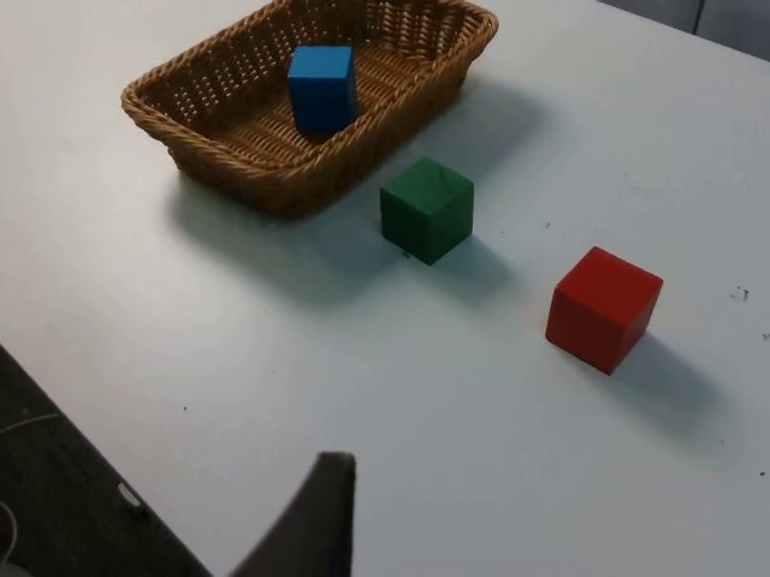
Input: Before I do anything, I need to know how wide the blue cube is.
Output: Roughly 2.2 inches
Input: Depth estimate for the basket, please.
Output: Roughly 20.5 inches
Input: What distance separates the blue cube from the camera?
Output: Roughly 23.8 inches
